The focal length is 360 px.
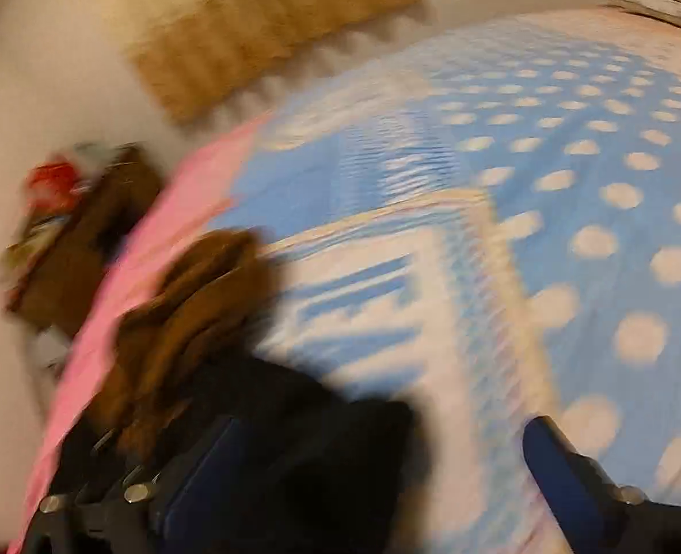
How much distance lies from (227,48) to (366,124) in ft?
4.80

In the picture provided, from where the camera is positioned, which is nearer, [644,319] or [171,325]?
[644,319]

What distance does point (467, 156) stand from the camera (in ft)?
1.05

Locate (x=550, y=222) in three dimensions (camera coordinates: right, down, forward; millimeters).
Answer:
(144, -42, 216)

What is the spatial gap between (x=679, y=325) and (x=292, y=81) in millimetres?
1899

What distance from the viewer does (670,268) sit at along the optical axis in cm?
14.5

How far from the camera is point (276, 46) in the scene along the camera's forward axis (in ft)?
4.78

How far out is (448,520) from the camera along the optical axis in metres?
0.13

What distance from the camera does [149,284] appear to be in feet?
1.73

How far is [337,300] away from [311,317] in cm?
2.3

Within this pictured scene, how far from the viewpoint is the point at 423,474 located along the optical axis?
0.15 metres

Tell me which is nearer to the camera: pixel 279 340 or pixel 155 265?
pixel 279 340

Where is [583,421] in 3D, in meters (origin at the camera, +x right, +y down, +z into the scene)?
(0.113, 0.066, 0.128)

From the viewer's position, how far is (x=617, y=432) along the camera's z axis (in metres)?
0.12

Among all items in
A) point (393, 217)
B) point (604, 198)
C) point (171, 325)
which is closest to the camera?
point (604, 198)

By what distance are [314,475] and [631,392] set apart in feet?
0.51

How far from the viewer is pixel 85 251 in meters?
1.41
